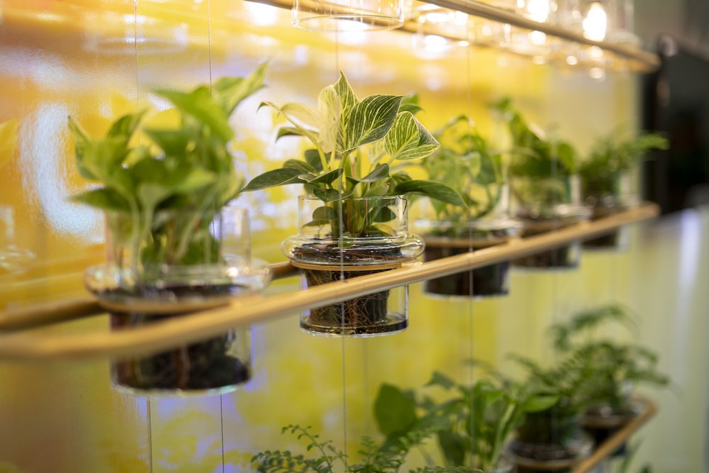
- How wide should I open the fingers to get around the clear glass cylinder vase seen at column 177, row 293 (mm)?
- It's about 136 millimetres across.
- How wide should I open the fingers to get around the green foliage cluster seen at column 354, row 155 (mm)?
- It's about 190 millimetres across.
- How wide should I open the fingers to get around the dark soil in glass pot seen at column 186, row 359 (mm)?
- It's about 122 millimetres across.
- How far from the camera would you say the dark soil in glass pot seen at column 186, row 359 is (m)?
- It's about 0.970 metres away.
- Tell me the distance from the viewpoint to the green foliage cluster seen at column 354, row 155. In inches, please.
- Roughly 47.4 inches from the viewpoint.
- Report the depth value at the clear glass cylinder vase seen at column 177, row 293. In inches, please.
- Its depth is about 37.5 inches.
